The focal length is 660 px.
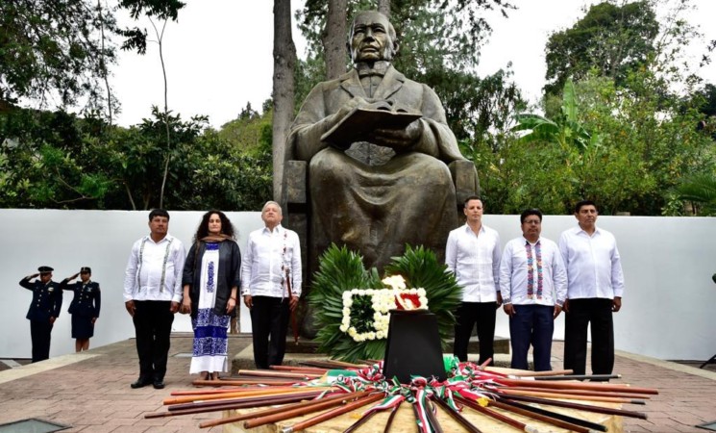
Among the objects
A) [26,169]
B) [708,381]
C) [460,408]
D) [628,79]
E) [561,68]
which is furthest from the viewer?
[561,68]

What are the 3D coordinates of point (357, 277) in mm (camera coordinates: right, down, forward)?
(-6, 363, 3902)

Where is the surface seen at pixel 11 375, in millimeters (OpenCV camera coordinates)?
(-2822, 1294, 5336)

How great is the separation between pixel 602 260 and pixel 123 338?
6264 mm

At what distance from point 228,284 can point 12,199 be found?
816 centimetres

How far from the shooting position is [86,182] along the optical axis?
1066 cm

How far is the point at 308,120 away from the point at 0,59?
20.6 feet

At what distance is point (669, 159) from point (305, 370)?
13.9 metres

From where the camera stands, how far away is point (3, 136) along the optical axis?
37.3 feet

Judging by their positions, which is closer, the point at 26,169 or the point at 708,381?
the point at 708,381

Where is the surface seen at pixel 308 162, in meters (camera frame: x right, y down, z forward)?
(-0.39, -0.44, 5.26)

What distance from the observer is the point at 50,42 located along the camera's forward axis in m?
10.5

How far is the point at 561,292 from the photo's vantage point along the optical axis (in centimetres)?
452

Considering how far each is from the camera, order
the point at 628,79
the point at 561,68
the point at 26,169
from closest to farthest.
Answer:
the point at 26,169 < the point at 628,79 < the point at 561,68

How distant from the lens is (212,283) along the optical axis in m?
5.01

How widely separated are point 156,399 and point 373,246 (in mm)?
1819

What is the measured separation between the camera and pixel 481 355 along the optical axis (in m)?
4.54

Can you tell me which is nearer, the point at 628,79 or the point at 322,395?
the point at 322,395

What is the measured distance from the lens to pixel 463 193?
510 cm

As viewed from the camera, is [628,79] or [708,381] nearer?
[708,381]

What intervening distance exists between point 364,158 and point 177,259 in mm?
1699

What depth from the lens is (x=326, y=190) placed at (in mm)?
4844

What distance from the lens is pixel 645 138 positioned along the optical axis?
14.2 m
